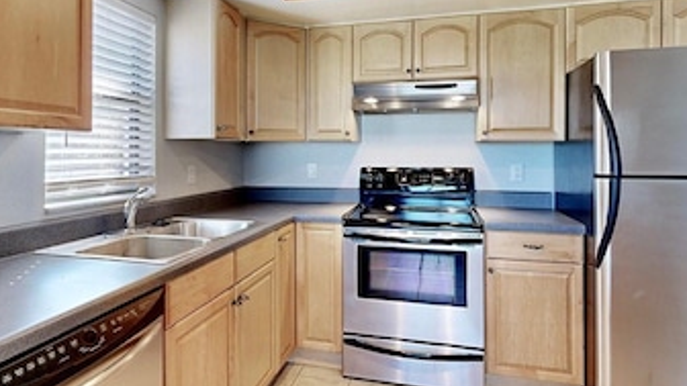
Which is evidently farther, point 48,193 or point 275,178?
point 275,178

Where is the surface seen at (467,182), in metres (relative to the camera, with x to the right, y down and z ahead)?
(0.79, -0.09, 2.99)

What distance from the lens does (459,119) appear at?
3.03m

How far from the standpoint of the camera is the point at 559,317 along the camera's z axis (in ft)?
8.02

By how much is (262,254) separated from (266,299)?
0.24m

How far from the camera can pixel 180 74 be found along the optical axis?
7.99 feet

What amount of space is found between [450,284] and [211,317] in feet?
4.33

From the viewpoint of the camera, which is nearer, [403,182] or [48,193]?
[48,193]

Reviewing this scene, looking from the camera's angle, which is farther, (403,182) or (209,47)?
(403,182)

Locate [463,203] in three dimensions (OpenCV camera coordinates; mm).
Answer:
(754, 46, 2964)

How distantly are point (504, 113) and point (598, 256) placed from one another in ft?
3.15

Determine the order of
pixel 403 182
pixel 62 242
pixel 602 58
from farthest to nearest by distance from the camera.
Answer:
pixel 403 182 > pixel 602 58 > pixel 62 242

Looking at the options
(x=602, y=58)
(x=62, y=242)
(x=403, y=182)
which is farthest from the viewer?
(x=403, y=182)

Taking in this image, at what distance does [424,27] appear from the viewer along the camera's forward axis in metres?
2.77

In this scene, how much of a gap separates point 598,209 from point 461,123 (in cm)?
108

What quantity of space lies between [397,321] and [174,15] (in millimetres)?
2099

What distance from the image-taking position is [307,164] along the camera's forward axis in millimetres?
3277

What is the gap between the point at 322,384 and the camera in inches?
101

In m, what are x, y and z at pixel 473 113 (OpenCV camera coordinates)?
(0.84, -0.54, 2.99)

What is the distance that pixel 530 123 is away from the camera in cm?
270

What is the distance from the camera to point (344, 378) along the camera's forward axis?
264 cm

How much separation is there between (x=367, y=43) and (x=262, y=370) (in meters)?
1.98

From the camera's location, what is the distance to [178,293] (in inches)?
59.8
